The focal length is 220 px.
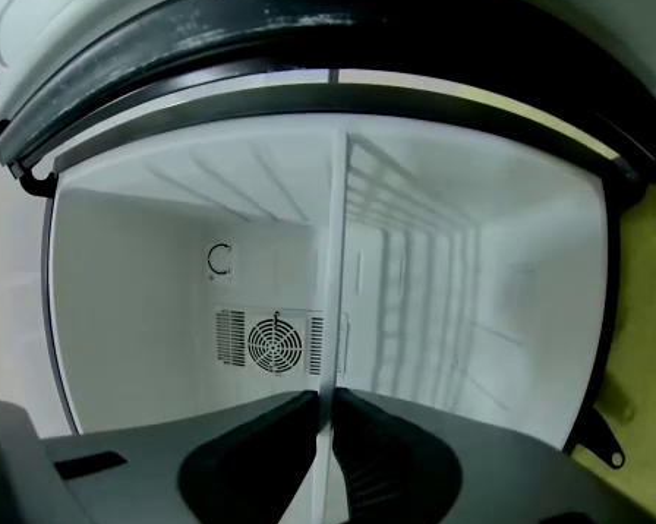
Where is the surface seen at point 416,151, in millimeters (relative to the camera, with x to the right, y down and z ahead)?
(51, -65, 119)

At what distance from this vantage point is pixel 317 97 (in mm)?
93

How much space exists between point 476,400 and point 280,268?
0.953 feet

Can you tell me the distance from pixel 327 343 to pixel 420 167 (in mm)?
119

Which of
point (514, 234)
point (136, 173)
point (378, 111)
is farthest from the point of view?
point (514, 234)

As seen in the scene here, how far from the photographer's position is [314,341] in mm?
294

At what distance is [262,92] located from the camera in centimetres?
9.3

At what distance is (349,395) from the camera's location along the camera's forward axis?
0.298ft

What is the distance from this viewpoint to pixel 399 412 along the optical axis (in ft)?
0.24

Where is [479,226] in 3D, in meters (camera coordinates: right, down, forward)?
(0.162, -0.041, 0.211)

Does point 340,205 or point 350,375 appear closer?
point 340,205

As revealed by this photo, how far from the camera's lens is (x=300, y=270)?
0.30 m

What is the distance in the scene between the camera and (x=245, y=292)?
11.96 inches

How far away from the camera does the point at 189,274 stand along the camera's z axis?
28.6cm

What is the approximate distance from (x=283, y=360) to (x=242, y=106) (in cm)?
29.8

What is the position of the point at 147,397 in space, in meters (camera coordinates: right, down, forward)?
(-0.223, 0.162, 0.196)

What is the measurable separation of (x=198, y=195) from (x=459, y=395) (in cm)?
34.8

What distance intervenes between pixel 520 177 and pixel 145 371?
0.41 metres

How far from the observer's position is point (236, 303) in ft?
1.00

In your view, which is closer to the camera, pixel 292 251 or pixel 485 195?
pixel 485 195

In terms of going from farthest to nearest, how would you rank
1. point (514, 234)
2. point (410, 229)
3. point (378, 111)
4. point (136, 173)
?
1. point (410, 229)
2. point (514, 234)
3. point (136, 173)
4. point (378, 111)

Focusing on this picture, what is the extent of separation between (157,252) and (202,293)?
0.333ft

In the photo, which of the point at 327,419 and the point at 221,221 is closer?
the point at 327,419
